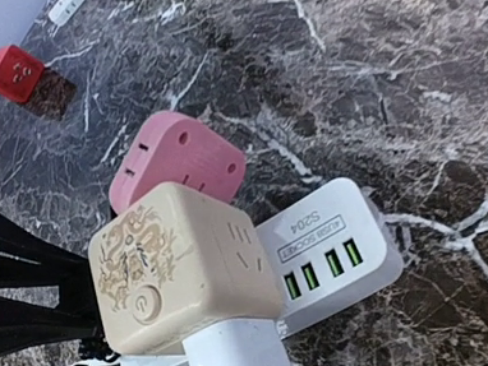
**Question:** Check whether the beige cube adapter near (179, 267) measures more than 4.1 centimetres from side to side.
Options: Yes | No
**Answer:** Yes

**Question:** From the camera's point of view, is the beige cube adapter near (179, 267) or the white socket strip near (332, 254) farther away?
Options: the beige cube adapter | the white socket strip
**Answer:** the white socket strip

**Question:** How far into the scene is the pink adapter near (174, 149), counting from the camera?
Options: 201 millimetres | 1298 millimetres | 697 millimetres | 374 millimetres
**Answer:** 201 millimetres

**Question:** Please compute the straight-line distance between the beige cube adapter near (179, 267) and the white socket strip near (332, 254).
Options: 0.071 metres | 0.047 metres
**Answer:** 0.071 metres

